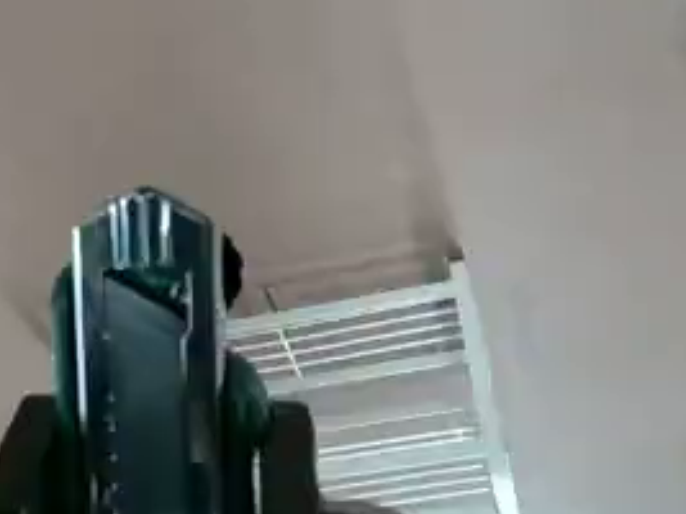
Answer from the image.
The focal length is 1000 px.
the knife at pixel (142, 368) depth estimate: 14.1 cm
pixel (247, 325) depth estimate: 82.0 cm
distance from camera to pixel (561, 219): 75.3 cm
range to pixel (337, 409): 94.5 cm
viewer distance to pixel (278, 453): 13.3 cm
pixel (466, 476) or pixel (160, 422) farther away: Pixel (466, 476)
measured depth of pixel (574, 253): 78.7 cm
